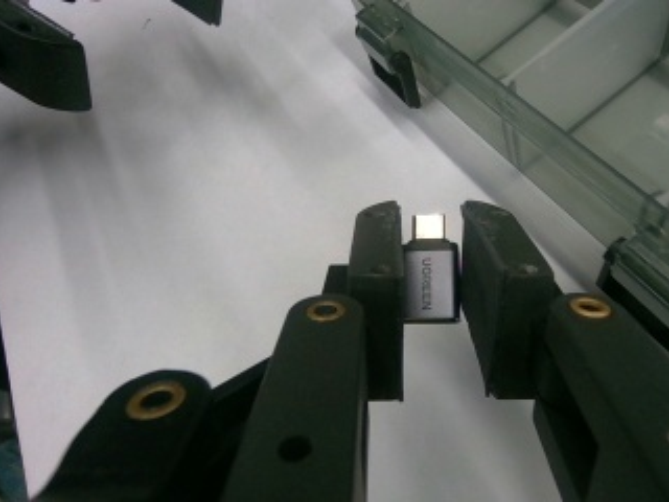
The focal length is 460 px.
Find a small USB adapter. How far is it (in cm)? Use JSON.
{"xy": [431, 252], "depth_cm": 9.5}
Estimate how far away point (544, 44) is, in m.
0.17
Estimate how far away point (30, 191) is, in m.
0.23
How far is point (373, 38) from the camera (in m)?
0.15
